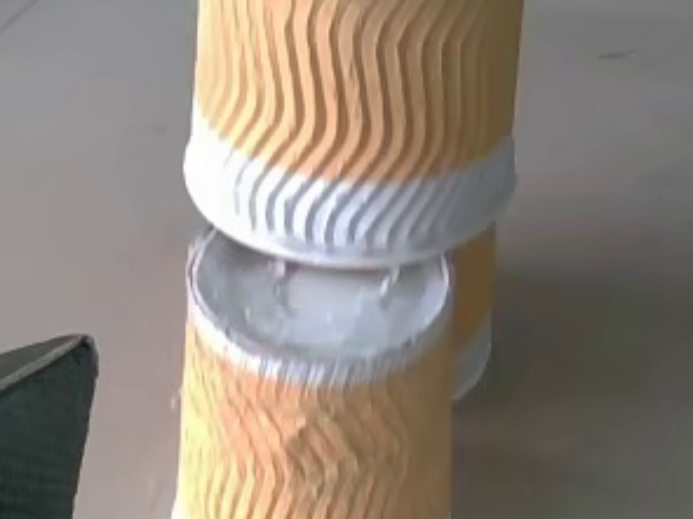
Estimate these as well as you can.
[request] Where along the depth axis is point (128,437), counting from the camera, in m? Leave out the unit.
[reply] 0.243
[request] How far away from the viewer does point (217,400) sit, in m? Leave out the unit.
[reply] 0.173
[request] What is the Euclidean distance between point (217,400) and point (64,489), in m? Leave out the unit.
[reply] 0.086
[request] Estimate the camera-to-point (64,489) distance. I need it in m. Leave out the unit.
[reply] 0.087
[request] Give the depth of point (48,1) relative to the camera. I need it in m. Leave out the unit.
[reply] 0.453
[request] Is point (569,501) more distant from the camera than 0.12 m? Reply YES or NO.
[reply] YES
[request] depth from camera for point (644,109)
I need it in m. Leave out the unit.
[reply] 0.394
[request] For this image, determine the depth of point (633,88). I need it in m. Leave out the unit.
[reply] 0.409
